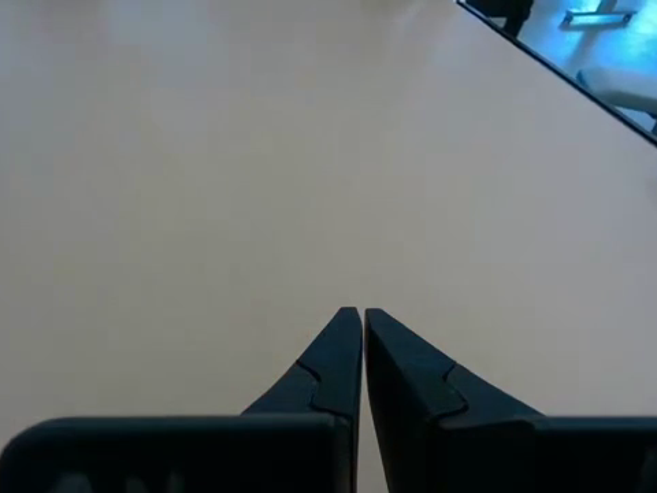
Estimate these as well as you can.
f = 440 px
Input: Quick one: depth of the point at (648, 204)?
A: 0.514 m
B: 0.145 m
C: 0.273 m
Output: C
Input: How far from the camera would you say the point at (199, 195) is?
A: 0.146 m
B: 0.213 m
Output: B
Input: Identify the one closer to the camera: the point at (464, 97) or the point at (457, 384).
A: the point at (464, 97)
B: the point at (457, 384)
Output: B
